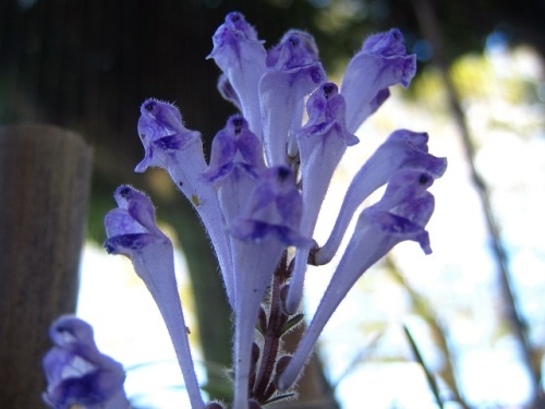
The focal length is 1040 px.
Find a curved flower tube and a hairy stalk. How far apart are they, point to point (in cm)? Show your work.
Curved flower tube: at (317, 168), depth ≈ 9.6 cm
Hairy stalk: at (271, 337), depth ≈ 9.3 cm
Gap in the image plane ≈ 1.6 cm
Depth gap = 9.6 - 9.3 = 0.3 cm
Total distance = √(gap in the image plane² + depth gap²) = √(1.6² + 0.3²) = 1.6 cm
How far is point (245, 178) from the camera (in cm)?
8.7
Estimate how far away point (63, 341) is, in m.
0.084
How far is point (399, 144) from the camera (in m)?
0.099
